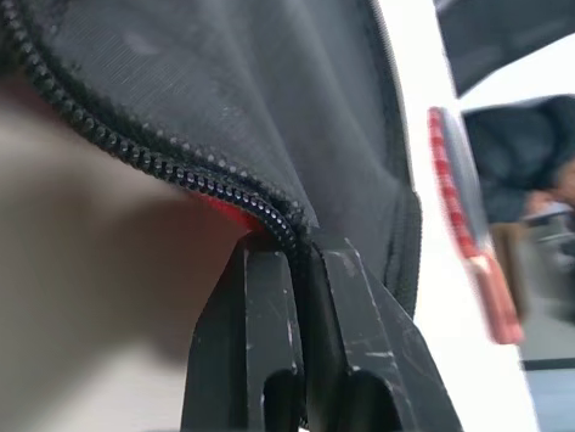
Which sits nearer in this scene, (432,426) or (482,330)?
(432,426)

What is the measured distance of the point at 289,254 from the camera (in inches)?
3.20

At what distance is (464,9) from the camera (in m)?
1.006

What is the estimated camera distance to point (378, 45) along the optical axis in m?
0.275

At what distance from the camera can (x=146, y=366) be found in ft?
0.407

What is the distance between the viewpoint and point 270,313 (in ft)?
0.221

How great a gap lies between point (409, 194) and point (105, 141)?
202 millimetres

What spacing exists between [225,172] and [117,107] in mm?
20

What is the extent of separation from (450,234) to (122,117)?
42.3cm

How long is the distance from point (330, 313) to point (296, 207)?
0.023 metres

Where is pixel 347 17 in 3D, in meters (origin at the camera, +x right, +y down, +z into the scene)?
(0.032, -0.106, 0.255)

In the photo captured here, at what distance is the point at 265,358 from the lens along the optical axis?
0.061m

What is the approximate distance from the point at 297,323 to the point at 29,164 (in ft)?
0.262

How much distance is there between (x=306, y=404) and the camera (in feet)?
0.224

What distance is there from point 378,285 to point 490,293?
0.445m

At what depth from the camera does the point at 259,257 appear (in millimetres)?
77

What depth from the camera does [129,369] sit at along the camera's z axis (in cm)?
11.9

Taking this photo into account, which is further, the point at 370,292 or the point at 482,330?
the point at 482,330

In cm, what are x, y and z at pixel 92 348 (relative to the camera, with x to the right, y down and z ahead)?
(-4.6, 3.2, 11.1)

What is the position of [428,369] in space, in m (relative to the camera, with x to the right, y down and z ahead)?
(0.019, 0.020, 0.065)
